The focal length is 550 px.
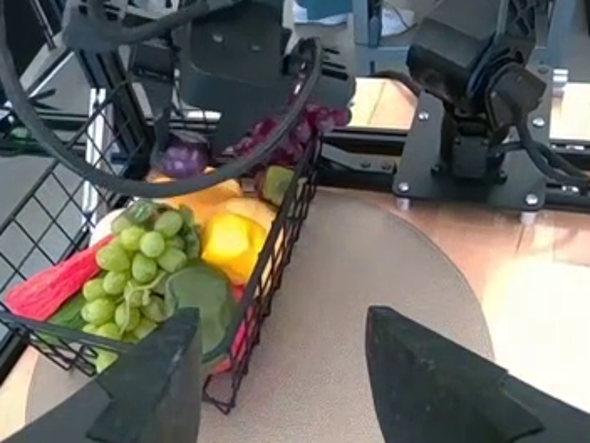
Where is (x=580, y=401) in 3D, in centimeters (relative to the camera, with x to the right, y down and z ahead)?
(19.2, 12.3, 38.4)

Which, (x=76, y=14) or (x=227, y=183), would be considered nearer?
(x=76, y=14)

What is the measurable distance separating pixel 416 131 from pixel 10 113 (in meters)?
0.528

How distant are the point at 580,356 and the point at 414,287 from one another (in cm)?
12.7

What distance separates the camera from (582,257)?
464 millimetres

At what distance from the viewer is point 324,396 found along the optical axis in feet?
1.338

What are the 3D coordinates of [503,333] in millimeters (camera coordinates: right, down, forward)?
(156, 85, 427)

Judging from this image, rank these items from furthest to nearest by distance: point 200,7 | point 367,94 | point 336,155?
1. point 367,94
2. point 336,155
3. point 200,7

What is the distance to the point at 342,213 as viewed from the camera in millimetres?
537

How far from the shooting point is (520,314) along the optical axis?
0.435 meters

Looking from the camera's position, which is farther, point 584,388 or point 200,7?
point 584,388

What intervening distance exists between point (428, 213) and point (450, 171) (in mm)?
42

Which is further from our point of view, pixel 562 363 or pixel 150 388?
pixel 562 363

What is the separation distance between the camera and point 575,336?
0.417 metres

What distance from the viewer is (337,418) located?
1.296ft

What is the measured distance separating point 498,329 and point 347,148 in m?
0.247

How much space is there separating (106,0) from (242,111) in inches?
4.17

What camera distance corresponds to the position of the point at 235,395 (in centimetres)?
41.2

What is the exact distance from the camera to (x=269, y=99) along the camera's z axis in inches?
11.25

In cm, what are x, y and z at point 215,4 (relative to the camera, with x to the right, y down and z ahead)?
(-4.2, -11.2, 28.2)

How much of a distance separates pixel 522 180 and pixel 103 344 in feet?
1.232

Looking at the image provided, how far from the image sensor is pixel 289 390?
416 mm

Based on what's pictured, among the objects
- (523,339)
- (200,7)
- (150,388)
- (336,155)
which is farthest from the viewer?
(336,155)
